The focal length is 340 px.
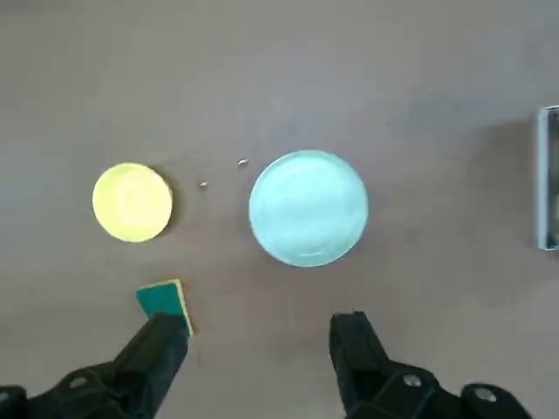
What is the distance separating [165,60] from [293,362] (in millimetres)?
540

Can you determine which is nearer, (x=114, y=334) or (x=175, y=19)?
(x=175, y=19)

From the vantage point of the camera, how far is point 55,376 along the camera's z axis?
1.971 feet

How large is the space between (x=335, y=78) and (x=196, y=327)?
0.469 m

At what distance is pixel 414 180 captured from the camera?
538mm

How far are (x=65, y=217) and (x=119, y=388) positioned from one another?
0.559 metres

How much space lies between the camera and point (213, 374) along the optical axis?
59.7 cm

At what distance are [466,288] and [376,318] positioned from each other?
161mm

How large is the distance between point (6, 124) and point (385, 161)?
602 mm

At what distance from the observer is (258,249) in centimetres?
55.8

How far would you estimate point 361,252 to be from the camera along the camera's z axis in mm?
559

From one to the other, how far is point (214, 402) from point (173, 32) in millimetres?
625

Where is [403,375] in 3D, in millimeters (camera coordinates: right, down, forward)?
(34, 45, 92)

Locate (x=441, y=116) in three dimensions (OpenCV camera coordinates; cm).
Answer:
(24.8, -15.0, 52.2)

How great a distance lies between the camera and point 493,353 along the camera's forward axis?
1.924 ft

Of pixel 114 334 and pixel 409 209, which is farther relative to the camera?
pixel 114 334

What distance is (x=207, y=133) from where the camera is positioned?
0.529 metres

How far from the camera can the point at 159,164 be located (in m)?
0.537

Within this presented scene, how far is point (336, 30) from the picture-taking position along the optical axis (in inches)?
19.80

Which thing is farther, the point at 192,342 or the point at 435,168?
the point at 192,342

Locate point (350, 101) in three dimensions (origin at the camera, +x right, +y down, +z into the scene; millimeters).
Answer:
(105, -172, 519)
